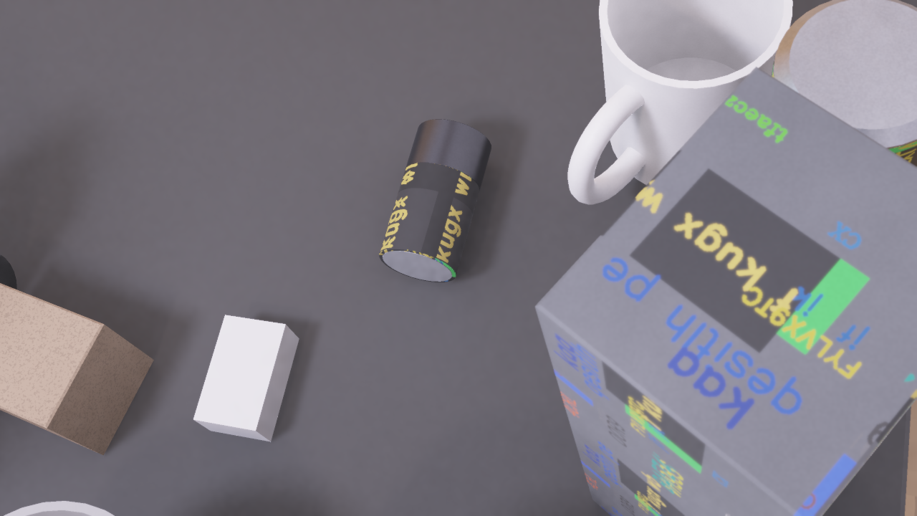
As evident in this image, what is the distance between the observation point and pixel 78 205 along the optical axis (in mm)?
504

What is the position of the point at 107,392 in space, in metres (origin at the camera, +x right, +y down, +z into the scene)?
(-0.143, 0.055, 0.440)

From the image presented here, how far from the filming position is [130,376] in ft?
1.481

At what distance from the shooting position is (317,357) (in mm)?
453

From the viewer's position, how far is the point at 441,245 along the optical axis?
43.2 centimetres

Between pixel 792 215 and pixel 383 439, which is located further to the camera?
pixel 383 439

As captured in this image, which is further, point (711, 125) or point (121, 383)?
point (121, 383)

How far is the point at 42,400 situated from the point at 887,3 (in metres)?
0.330

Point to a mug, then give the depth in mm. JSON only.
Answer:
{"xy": [661, 101], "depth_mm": 390}

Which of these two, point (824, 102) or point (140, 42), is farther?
point (140, 42)

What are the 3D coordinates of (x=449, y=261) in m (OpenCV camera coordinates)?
(-0.004, 0.001, 0.434)

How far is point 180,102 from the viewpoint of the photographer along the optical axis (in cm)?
51.7

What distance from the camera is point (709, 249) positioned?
0.216 meters

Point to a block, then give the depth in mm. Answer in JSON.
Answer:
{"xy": [247, 378], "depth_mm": 435}

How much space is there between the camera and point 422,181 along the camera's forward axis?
440 millimetres

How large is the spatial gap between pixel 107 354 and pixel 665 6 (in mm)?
266

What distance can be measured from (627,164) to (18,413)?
0.258 m

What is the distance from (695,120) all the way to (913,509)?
3.009ft

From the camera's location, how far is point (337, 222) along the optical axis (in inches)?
18.77
